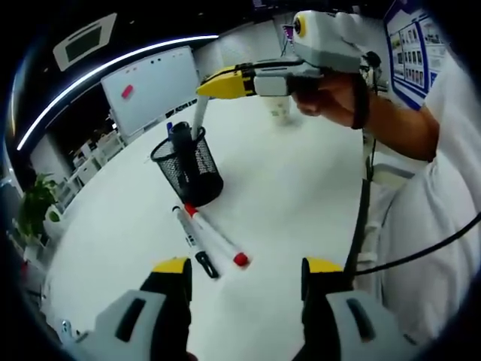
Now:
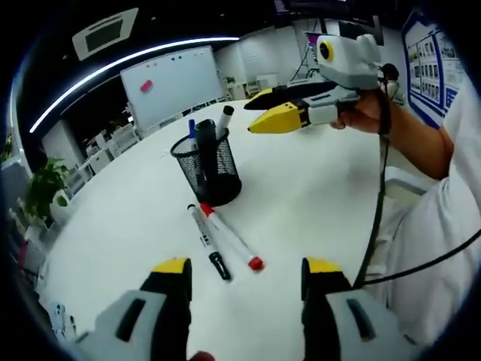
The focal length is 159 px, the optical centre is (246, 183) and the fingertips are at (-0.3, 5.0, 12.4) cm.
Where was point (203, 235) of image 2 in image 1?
[188, 236]
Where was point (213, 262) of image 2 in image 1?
[200, 261]
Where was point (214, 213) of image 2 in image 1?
[198, 213]
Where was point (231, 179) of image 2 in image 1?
[213, 177]
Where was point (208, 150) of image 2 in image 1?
[185, 151]
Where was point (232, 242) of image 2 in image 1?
[217, 240]
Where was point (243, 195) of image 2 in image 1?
[226, 192]
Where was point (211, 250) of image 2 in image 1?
[197, 250]
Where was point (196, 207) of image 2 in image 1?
[180, 208]
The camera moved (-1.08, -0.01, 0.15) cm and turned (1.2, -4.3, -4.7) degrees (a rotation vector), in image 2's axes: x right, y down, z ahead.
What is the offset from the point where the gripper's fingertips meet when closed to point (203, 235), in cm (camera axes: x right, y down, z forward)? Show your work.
Match in image 1: (188, 236)
Lens distortion: small
Corrected for the turn = (188, 236) rotated by (-1.2, 4.3, 4.7) degrees = (197, 234)
Shift in x = 197 − 203 = -6 px, too small to triangulate
Depth ≈ 18.6 cm
Right of the camera ≈ -5.4 cm
Down from the camera ≈ 6.6 cm
From the fingertips = (right, down, depth) − fingertips = (-5.4, 6.6, 18.6) − (-0.3, 5.0, 12.4) = (-5.1, 1.6, 6.2) cm
If I closed now, would that point be between the fingertips? no
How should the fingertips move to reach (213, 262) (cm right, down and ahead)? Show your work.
Match in image 1: (200, 261)
Lens distortion: too large to triangulate
Depth ≈ 15.7 cm
Right of the camera ≈ -3.6 cm
Down from the camera ≈ 8.7 cm
From the fingertips = (right, down, depth) − fingertips = (-3.6, 8.7, 15.7) − (-0.3, 5.0, 12.4) = (-3.3, 3.7, 3.3) cm
If I closed now, would that point be between the fingertips? no
